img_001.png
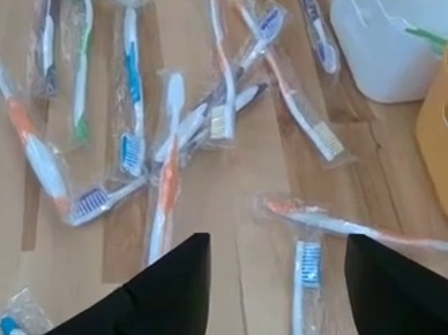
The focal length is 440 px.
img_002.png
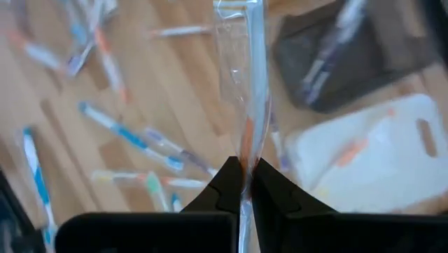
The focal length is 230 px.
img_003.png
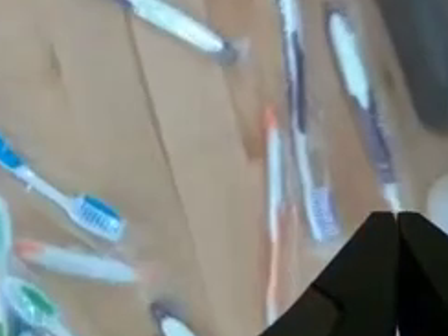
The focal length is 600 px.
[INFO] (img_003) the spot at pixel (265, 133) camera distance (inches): 14.3
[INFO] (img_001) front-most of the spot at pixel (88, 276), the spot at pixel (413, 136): spot at pixel (88, 276)
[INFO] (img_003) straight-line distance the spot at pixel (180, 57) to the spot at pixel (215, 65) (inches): 0.8
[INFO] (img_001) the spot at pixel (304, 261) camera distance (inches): 11.4
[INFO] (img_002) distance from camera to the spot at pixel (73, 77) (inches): 13.7
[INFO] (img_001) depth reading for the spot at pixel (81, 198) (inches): 11.6
